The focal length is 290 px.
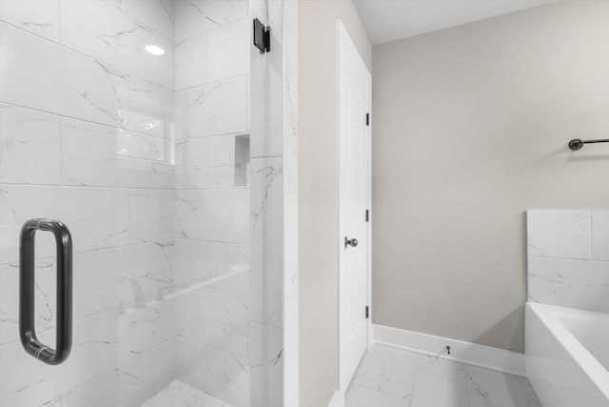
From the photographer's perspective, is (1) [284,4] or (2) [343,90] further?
(2) [343,90]

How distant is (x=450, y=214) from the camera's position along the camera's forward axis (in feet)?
7.11

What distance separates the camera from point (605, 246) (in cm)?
176

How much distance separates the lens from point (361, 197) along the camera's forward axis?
2.11 m

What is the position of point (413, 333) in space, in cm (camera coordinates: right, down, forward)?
(87, 103, 227)

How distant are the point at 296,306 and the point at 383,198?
151 centimetres

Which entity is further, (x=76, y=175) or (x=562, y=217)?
(x=562, y=217)

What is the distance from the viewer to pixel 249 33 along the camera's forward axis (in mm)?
1003

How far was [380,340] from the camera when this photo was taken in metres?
2.37

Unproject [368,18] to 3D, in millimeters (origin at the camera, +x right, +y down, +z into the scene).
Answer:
(456, -1310, 2023)

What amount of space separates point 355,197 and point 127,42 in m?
1.49

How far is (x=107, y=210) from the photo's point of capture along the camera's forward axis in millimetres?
760

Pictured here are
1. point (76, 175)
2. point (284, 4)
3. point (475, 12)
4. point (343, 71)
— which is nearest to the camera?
point (76, 175)

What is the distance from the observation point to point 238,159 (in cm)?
99

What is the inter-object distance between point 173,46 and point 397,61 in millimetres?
1953

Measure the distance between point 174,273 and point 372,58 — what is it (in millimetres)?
2284

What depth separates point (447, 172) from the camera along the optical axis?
7.13ft

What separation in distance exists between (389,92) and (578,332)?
6.61 feet

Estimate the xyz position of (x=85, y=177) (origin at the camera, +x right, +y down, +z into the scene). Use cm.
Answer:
(-55, -6, 72)

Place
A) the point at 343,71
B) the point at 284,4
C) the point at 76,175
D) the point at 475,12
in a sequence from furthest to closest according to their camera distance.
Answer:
the point at 475,12
the point at 343,71
the point at 284,4
the point at 76,175

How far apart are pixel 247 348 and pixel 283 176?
63 centimetres

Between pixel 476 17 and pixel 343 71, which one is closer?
pixel 343 71

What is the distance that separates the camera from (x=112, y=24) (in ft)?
2.52
